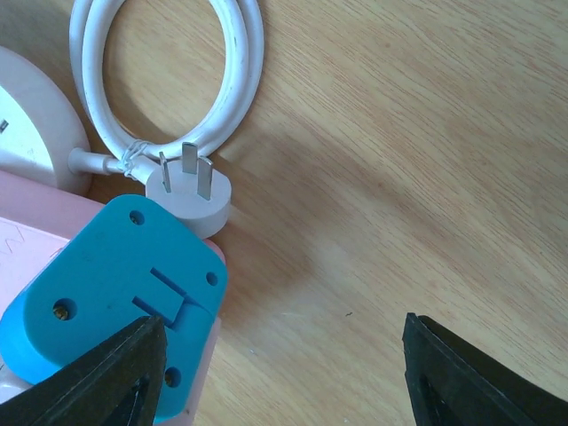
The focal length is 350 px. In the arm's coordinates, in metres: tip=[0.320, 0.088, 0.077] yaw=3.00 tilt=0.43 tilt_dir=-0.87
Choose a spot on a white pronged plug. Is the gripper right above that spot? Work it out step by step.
White pronged plug: pixel (188, 191)
Spot straight below the gripper: (332, 260)
Error right in the picture: about -0.053 m
Error up in the picture: about 0.033 m
Picture right, in the arm's axes = (cos(yaw), sin(yaw)) = (cos(3.00), sin(3.00)) = (-0.990, 0.141)
Picture up, in the arm's axes = (-sin(yaw), cos(yaw)) = (-0.141, -0.990)
Move = error right * picture right + error up * picture up = -0.053 * (-0.990, 0.141) + 0.033 * (-0.141, -0.990) = (0.048, -0.040) m
Goal = tip + move = (0.320, 0.088) + (0.048, -0.040) = (0.368, 0.048) m
Length of the move = sqrt(0.048^2 + (-0.040)^2) = 0.062 m
Lined up (within 0.02 m)? 0.062 >= 0.02, so no
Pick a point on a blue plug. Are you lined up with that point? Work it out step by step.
Blue plug: pixel (115, 302)
Spot straight below the gripper: (332, 260)
Error right in the picture: about -0.048 m
Error up in the picture: about 0.006 m, after correcting for the viewing angle (in raw pixels, the point is below the landing spot)
Picture right, in the arm's axes = (cos(yaw), sin(yaw)) = (cos(3.00), sin(3.00)) = (-0.990, 0.141)
Picture up, in the arm's axes = (-sin(yaw), cos(yaw)) = (-0.141, -0.990)
Move = error right * picture right + error up * picture up = -0.048 * (-0.990, 0.141) + 0.006 * (-0.141, -0.990) = (0.047, -0.013) m
Goal = tip + move = (0.320, 0.088) + (0.047, -0.013) = (0.367, 0.075) m
Length of the move = sqrt(0.047^2 + (-0.013)^2) = 0.049 m
Lined up (within 0.02 m)? 0.049 >= 0.02, so no
